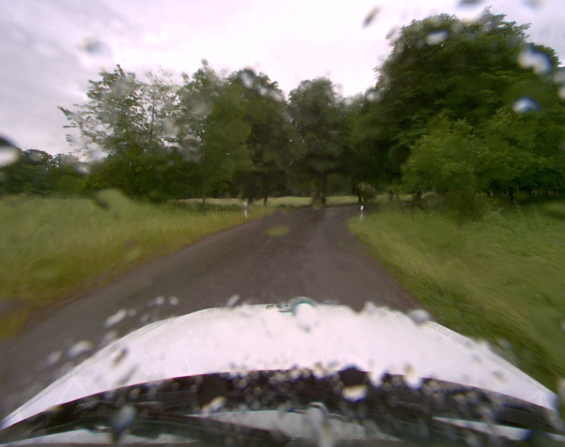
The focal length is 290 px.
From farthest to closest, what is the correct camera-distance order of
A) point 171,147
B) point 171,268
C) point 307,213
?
1. point 307,213
2. point 171,147
3. point 171,268

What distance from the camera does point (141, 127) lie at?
16.6 metres

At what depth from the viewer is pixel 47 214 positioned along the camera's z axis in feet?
24.3

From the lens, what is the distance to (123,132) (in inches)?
581

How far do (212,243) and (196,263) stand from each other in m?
2.60

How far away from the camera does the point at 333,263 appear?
6.89m

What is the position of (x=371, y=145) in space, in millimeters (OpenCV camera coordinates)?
(7234, -6200, 22615)

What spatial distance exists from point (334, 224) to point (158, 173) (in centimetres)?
1061

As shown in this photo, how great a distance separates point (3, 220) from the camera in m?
6.07

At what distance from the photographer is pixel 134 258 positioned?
690 cm

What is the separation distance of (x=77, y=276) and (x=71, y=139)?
43.4ft

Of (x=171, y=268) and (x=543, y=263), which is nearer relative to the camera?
(x=543, y=263)

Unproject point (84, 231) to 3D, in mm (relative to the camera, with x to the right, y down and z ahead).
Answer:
(-5011, 185, 7352)

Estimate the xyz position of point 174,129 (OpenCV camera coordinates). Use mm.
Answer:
(-6418, -5499, 16678)

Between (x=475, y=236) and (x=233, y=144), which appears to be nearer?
(x=475, y=236)

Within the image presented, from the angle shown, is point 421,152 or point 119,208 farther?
point 119,208

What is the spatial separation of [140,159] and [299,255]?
37.7 ft

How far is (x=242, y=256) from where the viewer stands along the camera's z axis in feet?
23.6

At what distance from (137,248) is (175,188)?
12484 mm

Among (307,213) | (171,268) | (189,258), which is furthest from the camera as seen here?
(307,213)

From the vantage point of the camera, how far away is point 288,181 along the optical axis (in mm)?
27617

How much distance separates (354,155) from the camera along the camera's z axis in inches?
1481

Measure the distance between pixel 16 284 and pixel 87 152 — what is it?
1294cm
